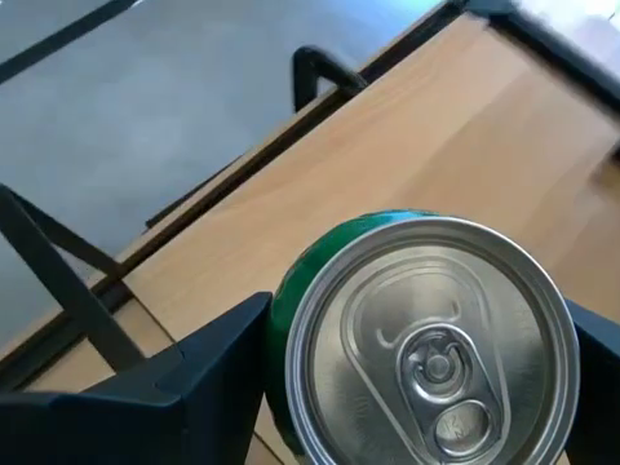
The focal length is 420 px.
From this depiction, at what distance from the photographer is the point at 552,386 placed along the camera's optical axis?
74 millimetres

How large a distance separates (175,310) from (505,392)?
0.254 m

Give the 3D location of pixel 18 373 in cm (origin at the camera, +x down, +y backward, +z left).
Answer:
(9.9, -30.8, 20.1)

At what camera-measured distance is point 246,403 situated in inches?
3.13

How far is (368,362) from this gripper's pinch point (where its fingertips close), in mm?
33

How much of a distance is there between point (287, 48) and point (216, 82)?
0.912 ft

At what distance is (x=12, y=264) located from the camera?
1.159m

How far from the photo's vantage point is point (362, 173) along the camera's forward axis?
33.4 centimetres

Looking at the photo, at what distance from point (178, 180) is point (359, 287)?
1257 millimetres

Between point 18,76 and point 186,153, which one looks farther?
point 18,76

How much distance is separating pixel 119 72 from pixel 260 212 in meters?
1.329

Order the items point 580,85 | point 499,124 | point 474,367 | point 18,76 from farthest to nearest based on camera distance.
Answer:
point 18,76, point 580,85, point 499,124, point 474,367

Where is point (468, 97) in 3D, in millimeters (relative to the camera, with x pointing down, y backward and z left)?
(-121, -363, -142)

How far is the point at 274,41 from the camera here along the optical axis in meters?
1.476

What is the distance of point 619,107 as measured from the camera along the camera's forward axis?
1.244ft

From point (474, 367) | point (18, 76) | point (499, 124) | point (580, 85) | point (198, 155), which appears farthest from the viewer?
point (18, 76)

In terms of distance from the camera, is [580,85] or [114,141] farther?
[114,141]

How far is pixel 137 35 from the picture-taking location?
147.1cm

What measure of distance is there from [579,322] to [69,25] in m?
1.775

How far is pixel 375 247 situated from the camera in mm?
79

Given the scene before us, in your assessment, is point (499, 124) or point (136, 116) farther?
point (136, 116)

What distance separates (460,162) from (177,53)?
4.450ft

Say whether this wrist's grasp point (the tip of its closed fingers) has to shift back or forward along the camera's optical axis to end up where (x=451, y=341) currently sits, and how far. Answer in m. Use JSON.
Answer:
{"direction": "back", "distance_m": 0.032}

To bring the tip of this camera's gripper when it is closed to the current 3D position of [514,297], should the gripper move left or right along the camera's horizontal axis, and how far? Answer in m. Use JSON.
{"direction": "right", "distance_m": 0.019}

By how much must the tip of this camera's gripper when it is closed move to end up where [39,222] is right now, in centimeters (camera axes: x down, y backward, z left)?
(-2.5, -9.6, 14.5)

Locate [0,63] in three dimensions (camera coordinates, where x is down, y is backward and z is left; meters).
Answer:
(-0.527, -1.402, 0.963)

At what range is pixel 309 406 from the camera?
76mm
